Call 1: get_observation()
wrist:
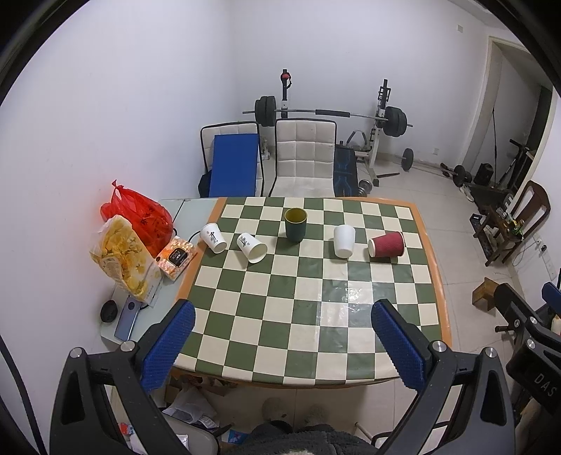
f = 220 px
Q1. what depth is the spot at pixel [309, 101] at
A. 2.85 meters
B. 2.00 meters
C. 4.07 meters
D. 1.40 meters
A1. B

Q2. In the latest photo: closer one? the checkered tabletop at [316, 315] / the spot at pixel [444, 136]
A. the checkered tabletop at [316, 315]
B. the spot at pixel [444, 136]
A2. A

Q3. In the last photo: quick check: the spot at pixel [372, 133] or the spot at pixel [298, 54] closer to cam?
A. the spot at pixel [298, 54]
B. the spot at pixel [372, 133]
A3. A

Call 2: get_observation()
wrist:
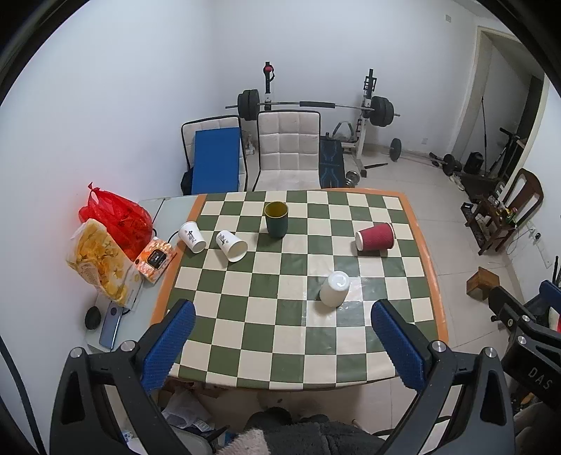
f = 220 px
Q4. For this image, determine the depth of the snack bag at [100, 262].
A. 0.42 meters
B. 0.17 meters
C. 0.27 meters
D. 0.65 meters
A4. A

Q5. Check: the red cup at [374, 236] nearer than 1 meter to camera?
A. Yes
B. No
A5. A

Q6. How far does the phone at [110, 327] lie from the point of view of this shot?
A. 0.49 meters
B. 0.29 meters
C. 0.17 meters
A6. A

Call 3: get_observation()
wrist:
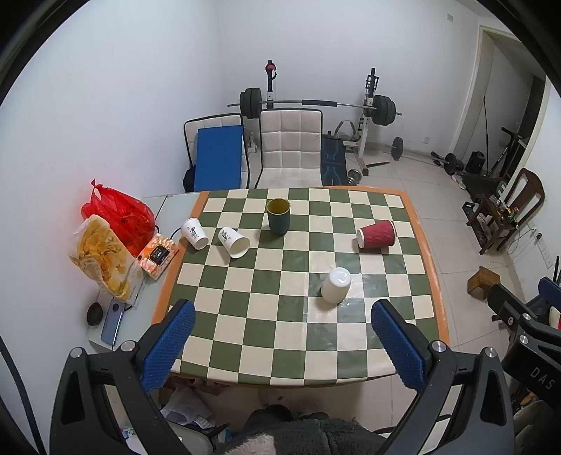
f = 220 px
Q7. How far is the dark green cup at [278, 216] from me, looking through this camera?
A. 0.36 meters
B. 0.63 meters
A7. B

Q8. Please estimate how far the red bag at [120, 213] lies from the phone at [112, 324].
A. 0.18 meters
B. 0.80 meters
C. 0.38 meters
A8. C

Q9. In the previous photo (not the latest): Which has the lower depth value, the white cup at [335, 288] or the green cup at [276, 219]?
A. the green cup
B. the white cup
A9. B

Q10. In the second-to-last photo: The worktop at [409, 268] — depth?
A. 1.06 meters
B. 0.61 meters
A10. B

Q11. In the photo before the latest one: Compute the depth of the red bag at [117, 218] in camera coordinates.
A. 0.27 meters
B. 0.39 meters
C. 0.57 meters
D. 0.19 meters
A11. C

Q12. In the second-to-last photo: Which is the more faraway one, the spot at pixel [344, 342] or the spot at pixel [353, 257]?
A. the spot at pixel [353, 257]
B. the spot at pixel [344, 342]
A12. A

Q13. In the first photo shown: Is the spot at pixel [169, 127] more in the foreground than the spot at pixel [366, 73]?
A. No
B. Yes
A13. B

